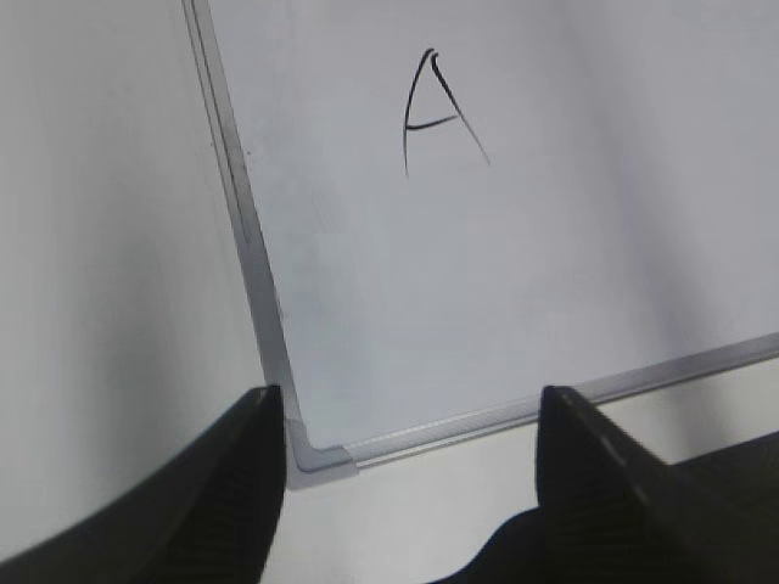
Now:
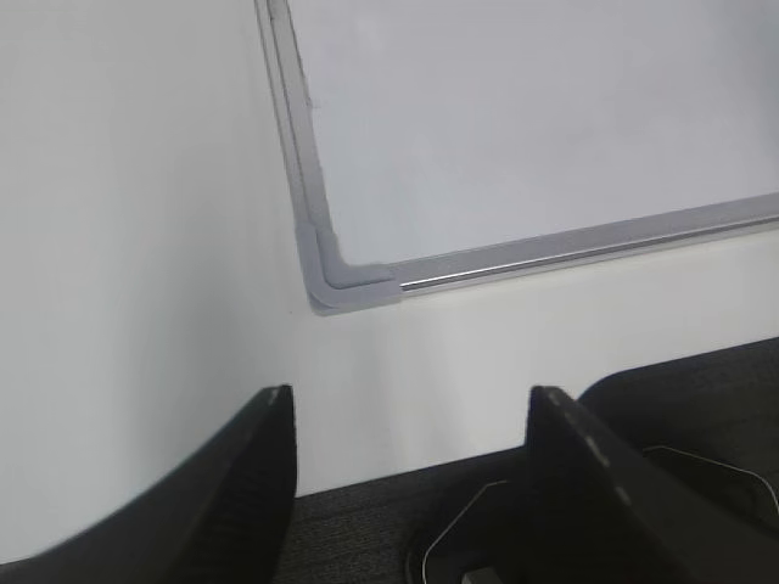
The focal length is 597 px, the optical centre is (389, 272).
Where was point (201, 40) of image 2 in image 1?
[187, 259]
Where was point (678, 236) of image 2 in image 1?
hidden
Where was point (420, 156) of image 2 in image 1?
[369, 355]
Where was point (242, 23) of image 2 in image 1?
[221, 243]
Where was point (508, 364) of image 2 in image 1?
[440, 521]
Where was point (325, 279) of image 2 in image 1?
[296, 464]
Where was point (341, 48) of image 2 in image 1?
[303, 264]
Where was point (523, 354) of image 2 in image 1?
[452, 513]
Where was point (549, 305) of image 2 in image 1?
[470, 471]
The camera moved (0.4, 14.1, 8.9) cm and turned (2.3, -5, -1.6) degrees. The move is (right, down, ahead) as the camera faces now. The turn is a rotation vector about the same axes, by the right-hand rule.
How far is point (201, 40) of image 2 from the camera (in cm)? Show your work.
Match in image 1: (187, 259)
Lens distortion: small
Without the rotation = (187, 259) rotated by (-2.3, 5, 1.6) degrees = (244, 278)
Parallax in y = 278 - 40 = 238 px
Pixels from centre = 278 - 272 = 6 px
Depth = (focal length × move down - pixels from centre × move ahead) / parallax = (597 × 14.1 - 6 × 8.9) / 238 = (8417.7 - 53.4) / 238 = 8364.3 / 238 = 35.1 cm
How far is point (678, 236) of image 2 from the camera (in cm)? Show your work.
Match in image 1: hidden, so can't triangulate
Depth ≈ 32.7 cm
